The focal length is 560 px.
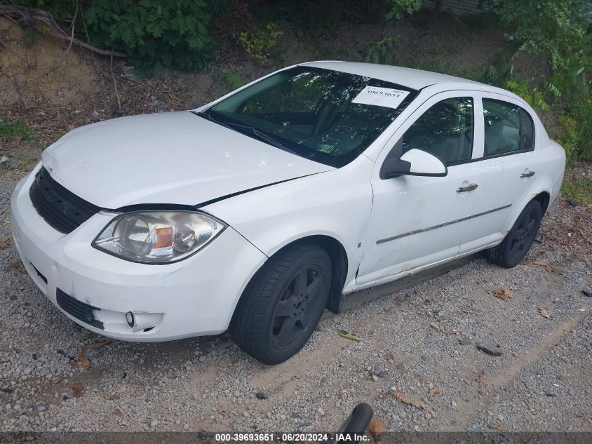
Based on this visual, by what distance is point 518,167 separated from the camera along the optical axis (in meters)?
4.57

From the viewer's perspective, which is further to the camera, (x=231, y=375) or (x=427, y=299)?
(x=427, y=299)

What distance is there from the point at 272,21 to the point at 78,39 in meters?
2.93

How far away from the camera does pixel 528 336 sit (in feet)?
13.9

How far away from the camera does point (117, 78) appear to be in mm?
7616

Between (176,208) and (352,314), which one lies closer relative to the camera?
(176,208)

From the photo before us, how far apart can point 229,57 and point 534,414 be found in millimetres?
6620

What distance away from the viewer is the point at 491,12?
9.22 metres

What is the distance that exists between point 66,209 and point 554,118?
8.36 metres

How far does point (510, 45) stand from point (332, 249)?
7.75 m

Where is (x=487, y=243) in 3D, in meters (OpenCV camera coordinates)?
(1.61, 0.18, 4.73)

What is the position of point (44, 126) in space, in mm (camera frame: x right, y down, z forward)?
(-2997, -1137, 6701)

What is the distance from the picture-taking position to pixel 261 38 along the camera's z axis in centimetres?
841

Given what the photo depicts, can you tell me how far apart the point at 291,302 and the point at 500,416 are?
4.63ft

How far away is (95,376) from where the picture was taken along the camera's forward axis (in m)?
3.08

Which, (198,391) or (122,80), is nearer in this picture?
(198,391)

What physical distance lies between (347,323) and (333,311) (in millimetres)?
342

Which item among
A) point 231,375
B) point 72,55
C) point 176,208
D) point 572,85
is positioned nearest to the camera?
point 176,208

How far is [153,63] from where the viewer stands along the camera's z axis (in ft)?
25.2

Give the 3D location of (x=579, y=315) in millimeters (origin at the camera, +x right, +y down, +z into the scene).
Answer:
(2363, 777, 4685)

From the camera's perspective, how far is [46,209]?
306cm

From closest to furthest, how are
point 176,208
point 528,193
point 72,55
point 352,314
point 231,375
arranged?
point 176,208 < point 231,375 < point 352,314 < point 528,193 < point 72,55

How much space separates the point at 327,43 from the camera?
915 centimetres
